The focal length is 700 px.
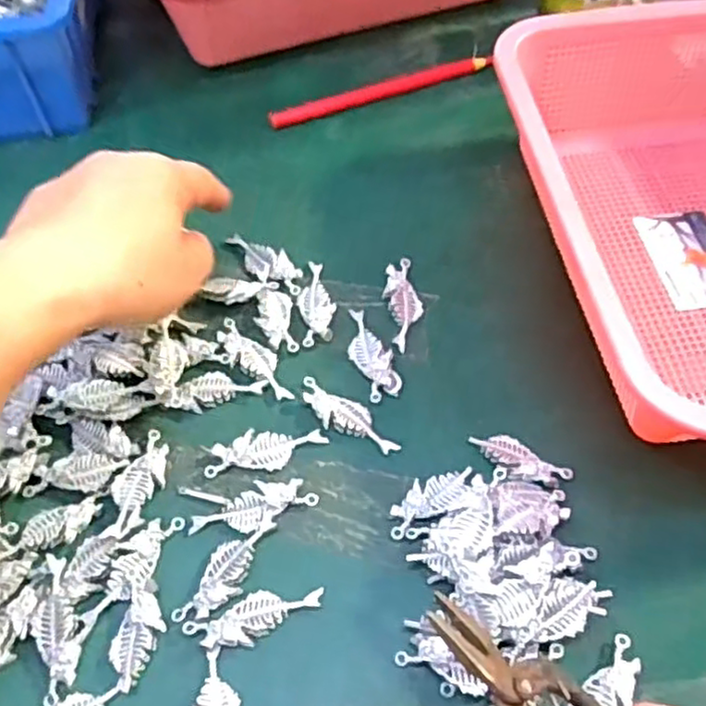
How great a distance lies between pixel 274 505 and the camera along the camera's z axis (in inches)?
12.57

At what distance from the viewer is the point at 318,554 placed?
12.28 inches

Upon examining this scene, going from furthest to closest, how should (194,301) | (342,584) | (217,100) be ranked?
(217,100) → (194,301) → (342,584)

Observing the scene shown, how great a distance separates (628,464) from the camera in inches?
13.06

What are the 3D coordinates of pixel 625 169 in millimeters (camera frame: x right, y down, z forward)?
(168, -113, 431)

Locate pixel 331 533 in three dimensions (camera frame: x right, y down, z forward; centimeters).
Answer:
(-1.0, 8.2, 31.7)

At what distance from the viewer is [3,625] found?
0.952 ft

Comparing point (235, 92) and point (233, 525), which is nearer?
point (233, 525)

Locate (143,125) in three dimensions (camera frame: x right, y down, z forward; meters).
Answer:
(-0.138, -0.150, 0.460)

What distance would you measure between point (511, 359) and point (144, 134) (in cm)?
27.7

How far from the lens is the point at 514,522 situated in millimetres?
298

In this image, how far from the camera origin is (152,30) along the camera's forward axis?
20.10 inches

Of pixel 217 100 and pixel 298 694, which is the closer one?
pixel 298 694

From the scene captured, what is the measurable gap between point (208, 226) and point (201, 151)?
64 millimetres

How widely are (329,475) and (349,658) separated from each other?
8.1 cm

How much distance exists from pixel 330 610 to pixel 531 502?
0.328 feet

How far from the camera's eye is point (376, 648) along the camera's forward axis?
0.953ft

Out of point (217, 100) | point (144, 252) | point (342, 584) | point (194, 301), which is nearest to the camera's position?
point (144, 252)

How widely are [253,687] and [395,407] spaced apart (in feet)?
0.461

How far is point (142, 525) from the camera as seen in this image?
1.024ft

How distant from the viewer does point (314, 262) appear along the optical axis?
39.9 centimetres

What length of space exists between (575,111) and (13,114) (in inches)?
13.99
